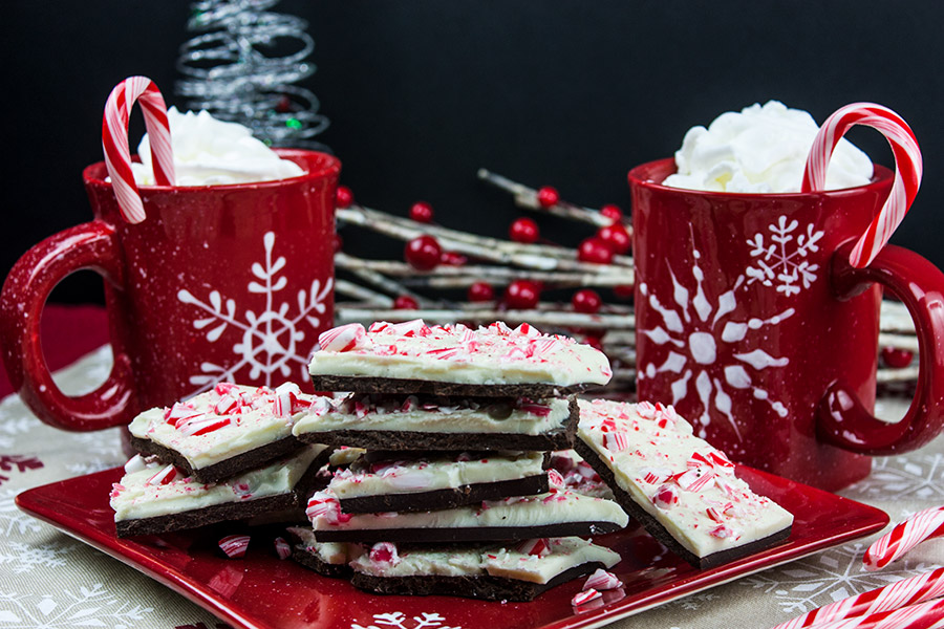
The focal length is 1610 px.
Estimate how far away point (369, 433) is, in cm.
47.3
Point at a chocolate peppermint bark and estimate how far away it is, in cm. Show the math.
Location: (470, 519)
Edges: (313, 525), (624, 516)
Size in pixels = √((624 - 313)² + (525 - 516)²) = 311 px
Real size ≈ 9.2 cm
Depth = focal length × real size / size in pixels = 1610 × 9.2 / 311 = 47.6 cm
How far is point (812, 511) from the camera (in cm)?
51.3
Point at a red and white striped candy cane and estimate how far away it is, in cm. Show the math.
Location: (898, 185)
Edges: (856, 103), (883, 245)
Size in pixels = √((883 - 856)² + (245 - 103)²) = 145 px
Real size ≈ 4.8 cm
Depth = focal length × real size / size in pixels = 1610 × 4.8 / 145 = 53.3 cm
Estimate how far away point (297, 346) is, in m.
0.60
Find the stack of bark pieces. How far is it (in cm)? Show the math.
Location: (451, 461)
Edges: (313, 376), (618, 556)
Size in pixels = √((618 - 313)² + (556 - 376)²) = 354 px
Real size ≈ 10.4 cm
Depth = focal length × real size / size in pixels = 1610 × 10.4 / 354 = 47.3 cm
